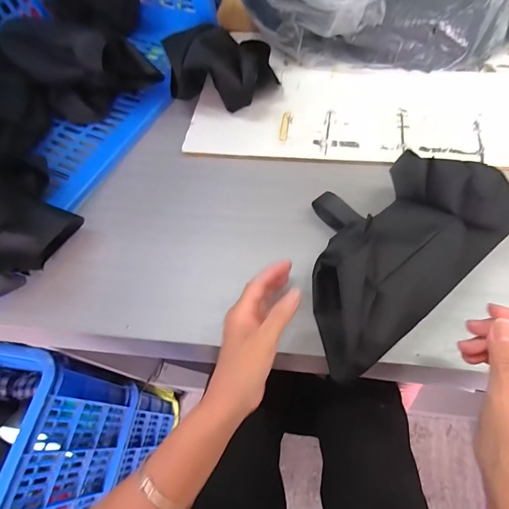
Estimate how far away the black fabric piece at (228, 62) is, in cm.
56.3
